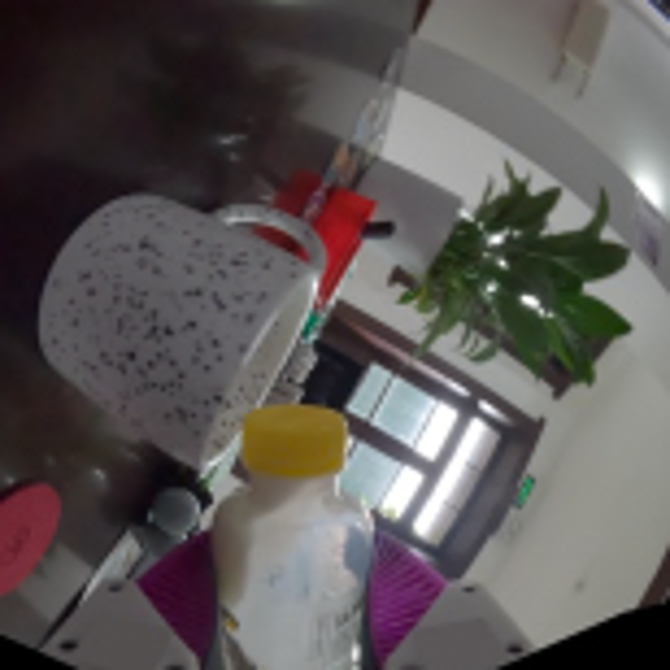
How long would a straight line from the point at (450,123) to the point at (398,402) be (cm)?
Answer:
296.2
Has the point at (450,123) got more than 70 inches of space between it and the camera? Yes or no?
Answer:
No.
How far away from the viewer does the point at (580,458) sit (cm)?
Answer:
295.2
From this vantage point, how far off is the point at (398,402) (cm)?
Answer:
371.4
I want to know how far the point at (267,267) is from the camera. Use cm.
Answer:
11.7
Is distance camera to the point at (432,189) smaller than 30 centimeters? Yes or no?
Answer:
No.
